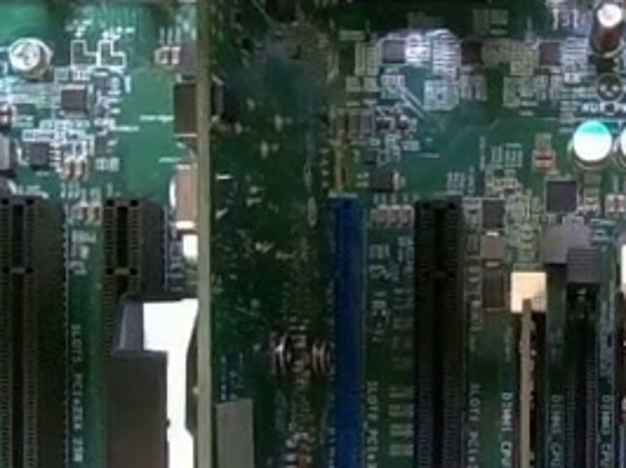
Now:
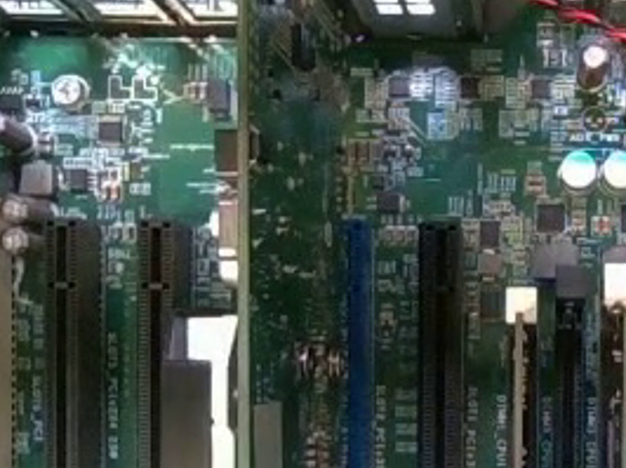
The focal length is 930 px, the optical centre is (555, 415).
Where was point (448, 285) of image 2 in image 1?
[447, 271]
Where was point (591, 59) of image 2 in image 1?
[607, 18]
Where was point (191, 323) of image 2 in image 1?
[147, 309]
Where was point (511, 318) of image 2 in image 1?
[518, 307]
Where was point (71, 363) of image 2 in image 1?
[29, 357]
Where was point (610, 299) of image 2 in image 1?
out of view
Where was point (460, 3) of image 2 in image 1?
out of view
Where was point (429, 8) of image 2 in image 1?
out of view
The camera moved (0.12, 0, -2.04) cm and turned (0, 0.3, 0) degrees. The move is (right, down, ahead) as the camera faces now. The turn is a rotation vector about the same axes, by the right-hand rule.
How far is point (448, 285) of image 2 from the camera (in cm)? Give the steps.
Match in image 1: (447, 271)
Lens distortion: small
With the camera's turn undone = (447, 271) rotated by (0, -0.3, 0) degrees = (442, 271)
Disparity in y = 271 − 285 = -14 px
Pixels from centre = 271 − 415 = -144 px
Depth = (focal length × move down − pixels from centre × move ahead) ÷ disparity = (930 × 0 − (-144) × (-2.04)) ÷ (-14) = (0 − 293.76) ÷ (-14) = -293.76 ÷ (-14) = 21.0 cm
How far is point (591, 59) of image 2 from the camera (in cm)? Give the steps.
Match in image 1: (607, 18)
Lens distortion: small
With the camera's turn undone = (607, 18) rotated by (0, -0.3, 0) degrees = (602, 18)
Disparity in y = 18 − 59 = -41 px
Pixels from centre = 18 − 415 = -397 px
Depth = (focal length × move down − pixels from centre × move ahead) ÷ disparity = (930 × 0 − (-397) × (-2.04)) ÷ (-41) = (0 − 809.88) ÷ (-41) = -809.88 ÷ (-41) = 19.8 cm
